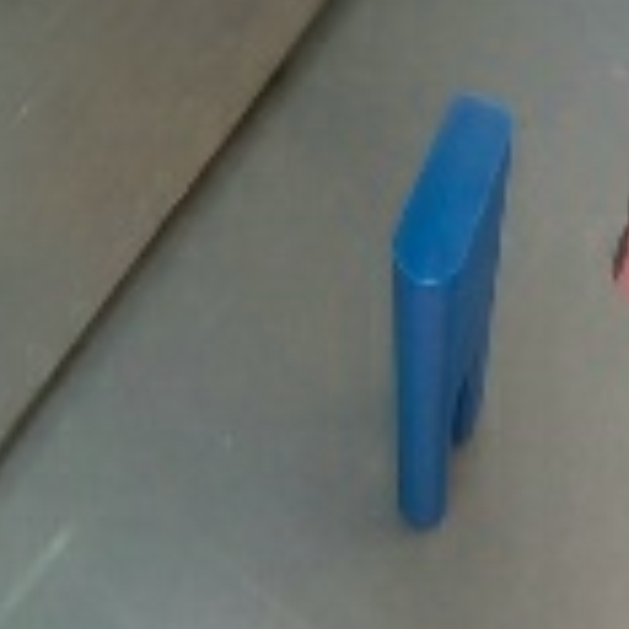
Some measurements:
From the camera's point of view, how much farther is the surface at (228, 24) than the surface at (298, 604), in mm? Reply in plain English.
61 mm farther.

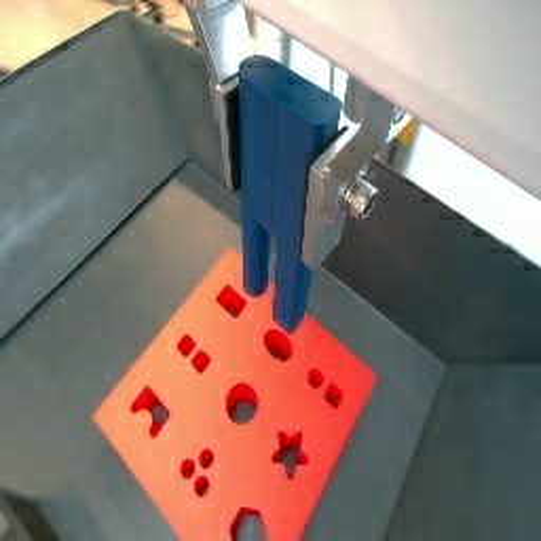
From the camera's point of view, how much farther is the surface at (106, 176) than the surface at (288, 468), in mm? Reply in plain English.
151 mm farther.

